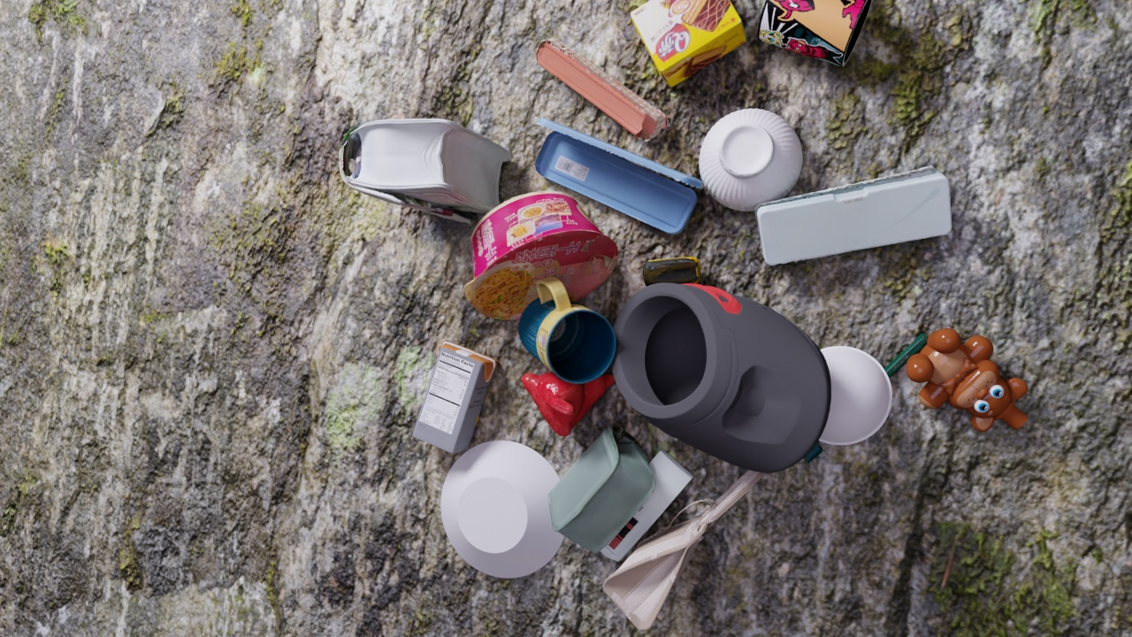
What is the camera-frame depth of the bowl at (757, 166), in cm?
91.8
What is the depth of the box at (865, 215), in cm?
88.5
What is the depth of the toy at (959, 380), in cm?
84.5
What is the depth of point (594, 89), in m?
0.963
